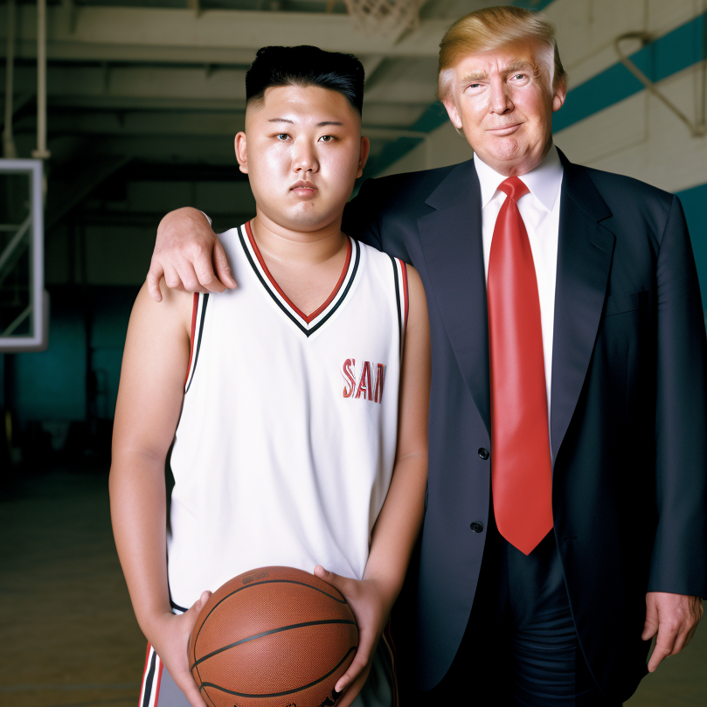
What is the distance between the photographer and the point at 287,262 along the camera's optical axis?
1487 millimetres

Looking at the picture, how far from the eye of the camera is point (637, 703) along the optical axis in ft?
11.0

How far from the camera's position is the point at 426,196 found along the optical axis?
1764mm

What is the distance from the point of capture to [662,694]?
3423 mm

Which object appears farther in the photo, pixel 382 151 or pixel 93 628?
pixel 382 151

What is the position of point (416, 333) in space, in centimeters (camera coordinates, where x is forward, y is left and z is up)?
(153, -11, 4)

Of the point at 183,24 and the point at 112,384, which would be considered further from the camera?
the point at 112,384

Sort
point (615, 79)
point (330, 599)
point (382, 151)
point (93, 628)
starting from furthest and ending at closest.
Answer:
point (382, 151) → point (615, 79) → point (93, 628) → point (330, 599)

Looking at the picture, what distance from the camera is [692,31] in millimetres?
4975

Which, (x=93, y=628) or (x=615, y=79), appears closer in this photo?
(x=93, y=628)

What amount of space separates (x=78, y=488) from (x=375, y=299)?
8.80 m

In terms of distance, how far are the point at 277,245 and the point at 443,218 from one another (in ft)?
1.22

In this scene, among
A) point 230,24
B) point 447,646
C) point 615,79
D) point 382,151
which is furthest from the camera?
point 382,151

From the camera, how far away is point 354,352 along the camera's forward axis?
1422 mm

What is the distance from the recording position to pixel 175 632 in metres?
1.32

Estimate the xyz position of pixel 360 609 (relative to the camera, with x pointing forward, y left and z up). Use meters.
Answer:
(1.32, -0.01, -0.39)

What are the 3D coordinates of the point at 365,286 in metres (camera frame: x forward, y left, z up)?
(1.49, -0.02, 0.11)

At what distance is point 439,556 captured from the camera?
5.19 feet

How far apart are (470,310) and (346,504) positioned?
431mm

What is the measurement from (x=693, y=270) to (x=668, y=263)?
0.21 feet

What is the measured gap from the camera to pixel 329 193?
141 centimetres

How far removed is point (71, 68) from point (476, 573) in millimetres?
8953

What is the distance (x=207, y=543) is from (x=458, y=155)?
790 centimetres
